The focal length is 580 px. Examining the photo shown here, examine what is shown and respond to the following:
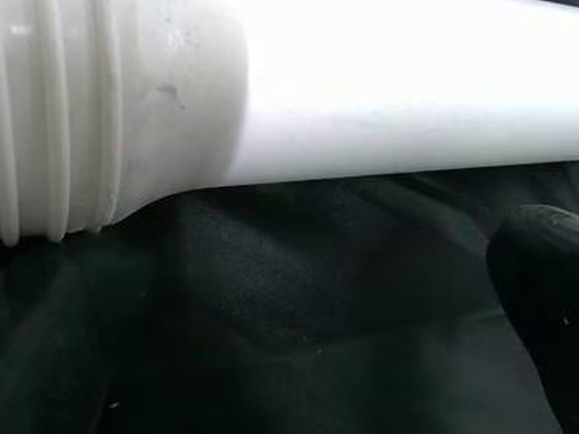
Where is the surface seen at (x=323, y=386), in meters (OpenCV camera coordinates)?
(0.007, 0.034, 0.117)

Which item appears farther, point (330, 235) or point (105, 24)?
point (330, 235)

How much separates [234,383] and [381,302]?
3.5cm

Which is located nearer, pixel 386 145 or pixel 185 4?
pixel 185 4

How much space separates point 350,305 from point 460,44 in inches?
2.16

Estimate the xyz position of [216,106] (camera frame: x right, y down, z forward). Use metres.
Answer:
(-0.009, -0.014, 0.075)

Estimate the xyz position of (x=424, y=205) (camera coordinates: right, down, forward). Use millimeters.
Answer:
(30, -3, 128)

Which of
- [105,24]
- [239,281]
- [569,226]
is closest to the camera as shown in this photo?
[105,24]

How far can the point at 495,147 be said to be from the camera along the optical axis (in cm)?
10.9

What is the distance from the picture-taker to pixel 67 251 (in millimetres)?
69

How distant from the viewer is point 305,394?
0.376 feet

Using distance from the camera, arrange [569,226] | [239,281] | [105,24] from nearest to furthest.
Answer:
[105,24], [569,226], [239,281]

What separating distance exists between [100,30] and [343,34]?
38 mm

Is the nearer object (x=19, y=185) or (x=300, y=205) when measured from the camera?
(x=19, y=185)

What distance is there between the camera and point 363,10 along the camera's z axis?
8.7 cm

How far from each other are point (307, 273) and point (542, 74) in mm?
57

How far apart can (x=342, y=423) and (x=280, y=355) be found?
19 millimetres

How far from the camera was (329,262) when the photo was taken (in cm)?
11.8

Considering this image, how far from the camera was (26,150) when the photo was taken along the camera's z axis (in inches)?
2.43

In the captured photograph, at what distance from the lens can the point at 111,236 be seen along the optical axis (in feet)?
0.246

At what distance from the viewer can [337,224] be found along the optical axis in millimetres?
120

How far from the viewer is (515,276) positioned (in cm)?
8.7

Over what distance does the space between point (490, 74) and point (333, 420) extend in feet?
0.235
